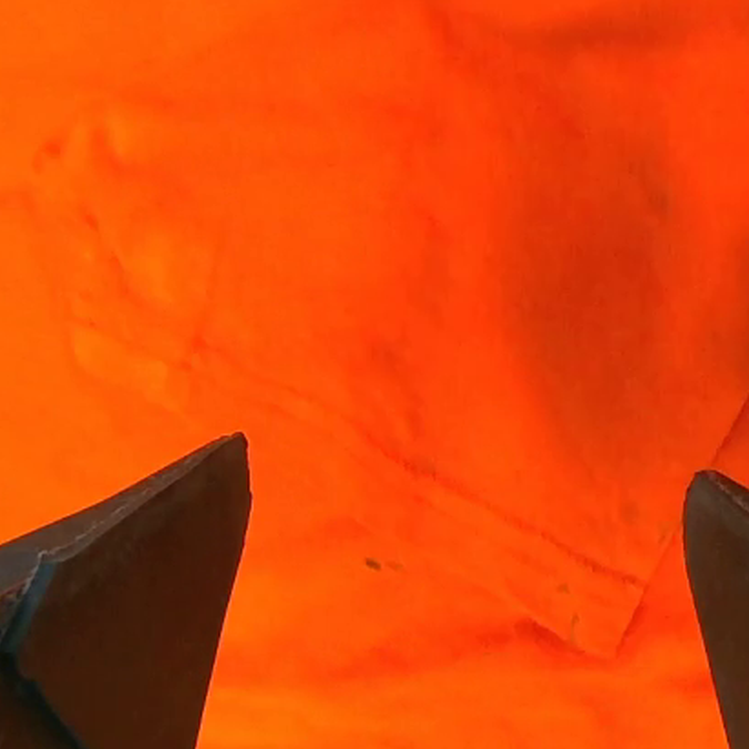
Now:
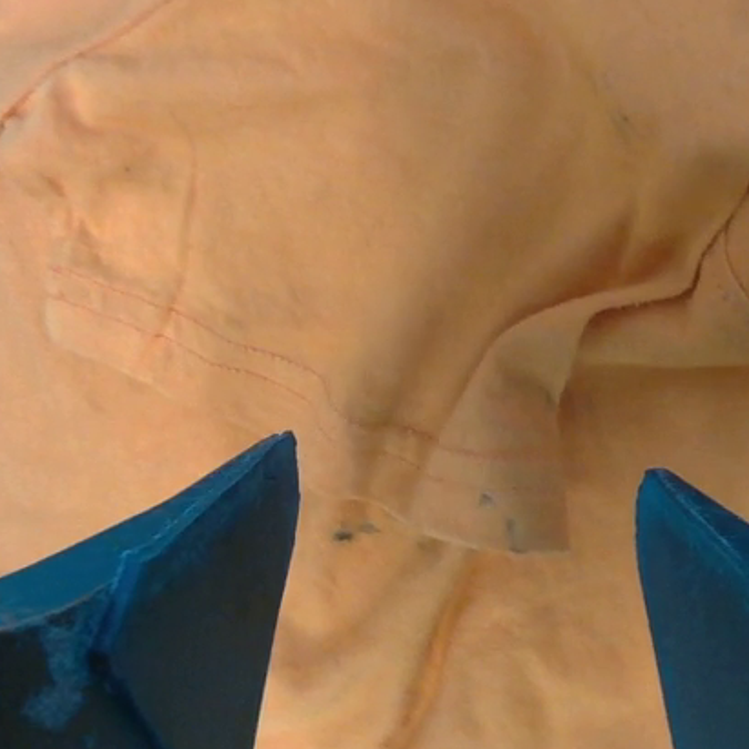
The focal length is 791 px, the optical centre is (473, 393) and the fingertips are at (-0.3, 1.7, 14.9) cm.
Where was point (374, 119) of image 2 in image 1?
[407, 179]
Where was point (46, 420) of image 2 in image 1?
[68, 437]
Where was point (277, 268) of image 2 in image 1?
[305, 312]
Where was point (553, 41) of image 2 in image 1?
[586, 117]
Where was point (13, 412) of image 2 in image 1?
[36, 427]
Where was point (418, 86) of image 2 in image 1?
[451, 151]
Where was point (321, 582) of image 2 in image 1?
[350, 612]
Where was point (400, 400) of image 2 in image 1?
[440, 453]
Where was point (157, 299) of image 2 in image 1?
[185, 331]
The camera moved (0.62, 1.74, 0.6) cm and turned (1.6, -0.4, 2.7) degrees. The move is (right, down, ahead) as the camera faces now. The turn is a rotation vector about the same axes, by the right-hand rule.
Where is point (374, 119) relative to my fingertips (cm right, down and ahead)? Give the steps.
Match in image 1: (407, 179)
Lens distortion: small
Without the rotation = (407, 179) rotated by (-1.6, 0.4, -2.7) degrees = (404, 206)
Parallax in y = 206 - 119 = 87 px
Pixels from centre = 206 - 393 = -187 px
Depth = (focal length × move down - pixels from centre × move ahead) / parallax = (791 × 1.74 - (-187) × 0.6) / 87 = (1376.34 - (-112.2)) / 87 = 1488.54 / 87 = 17.1 cm
Right of the camera = (x - centre x) × depth / focal length = (374 - 473) × 17.1 / 791 = -2.1 cm
Down from the camera = (y - centre y) × depth / focal length = (119 - 393) × 17.1 / 791 = -5.9 cm
Offset = (right, down, depth) - fingertips = (-2.1, -5.9, 17.1) - (-0.3, 1.7, 14.9) = (-1.8, -7.6, 2.2) cm
Is that point where the fingertips would close? no
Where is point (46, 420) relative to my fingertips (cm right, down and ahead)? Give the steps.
Match in image 1: (68, 437)
Lens distortion: small
Without the rotation = (68, 437) rotated by (-1.6, 0.4, -2.7) degrees = (77, 478)
Parallax in y = 478 - 420 = 58 px
Pixels from centre = 478 - 393 = 85 px
Depth = (focal length × move down - pixels from centre × move ahead) / parallax = (791 × 1.74 - 85 × 0.6) / 58 = (1376.34 - 51) / 58 = 1325.34 / 58 = 22.9 cm
Right of the camera = (x - centre x) × depth / focal length = (46 - 473) × 22.9 / 791 = -12.4 cm
Down from the camera = (y - centre y) × depth / focal length = (420 - 393) × 22.9 / 791 = 0.8 cm
Offset = (right, down, depth) - fingertips = (-12.4, 0.8, 22.9) - (-0.3, 1.7, 14.9) = (-12.1, -0.9, 8.0) cm
Is that point where the fingertips would close? no
